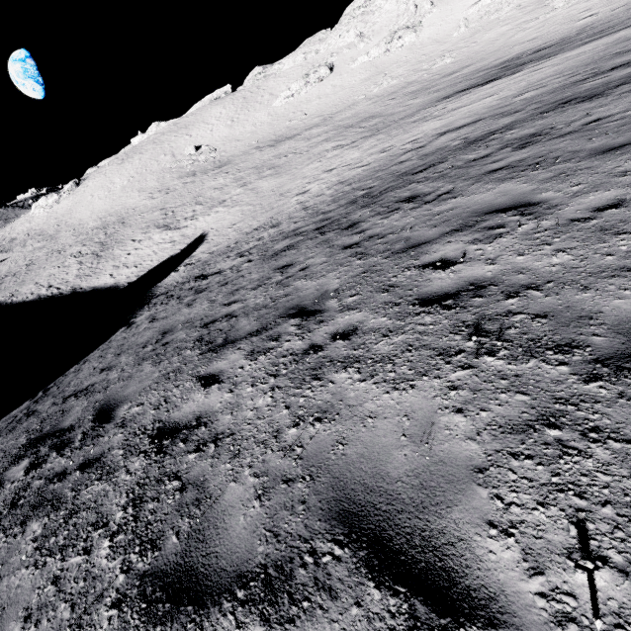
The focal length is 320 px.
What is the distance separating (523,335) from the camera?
3.13 meters

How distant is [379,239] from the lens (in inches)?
293

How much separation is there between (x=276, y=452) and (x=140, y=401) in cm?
362

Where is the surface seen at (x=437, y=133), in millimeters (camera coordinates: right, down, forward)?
(6333, -9468, 16424)

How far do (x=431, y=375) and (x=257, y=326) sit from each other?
3.84 meters

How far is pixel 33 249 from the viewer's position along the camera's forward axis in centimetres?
5336

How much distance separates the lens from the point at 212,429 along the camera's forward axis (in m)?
4.00

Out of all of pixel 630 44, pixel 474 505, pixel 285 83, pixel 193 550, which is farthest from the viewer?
pixel 285 83

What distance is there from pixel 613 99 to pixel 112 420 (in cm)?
1441

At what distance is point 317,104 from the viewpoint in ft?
180

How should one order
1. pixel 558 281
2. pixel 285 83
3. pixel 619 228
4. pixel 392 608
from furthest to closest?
pixel 285 83 → pixel 619 228 → pixel 558 281 → pixel 392 608

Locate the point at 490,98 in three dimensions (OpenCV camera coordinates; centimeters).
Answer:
(967, -1204, 1755)

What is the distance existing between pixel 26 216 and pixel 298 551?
10604cm

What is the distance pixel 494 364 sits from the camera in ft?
9.72

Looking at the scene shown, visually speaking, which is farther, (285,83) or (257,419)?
(285,83)

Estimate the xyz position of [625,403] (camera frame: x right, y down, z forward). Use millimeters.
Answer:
(2181, 616, 2227)

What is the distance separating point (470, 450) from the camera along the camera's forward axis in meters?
2.38

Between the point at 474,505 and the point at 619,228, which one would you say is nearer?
the point at 474,505

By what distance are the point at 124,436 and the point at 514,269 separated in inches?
240

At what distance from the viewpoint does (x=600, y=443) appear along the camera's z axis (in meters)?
2.07

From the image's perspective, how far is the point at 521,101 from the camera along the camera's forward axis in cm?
1354

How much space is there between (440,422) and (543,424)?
2.35ft

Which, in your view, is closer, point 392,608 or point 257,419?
point 392,608
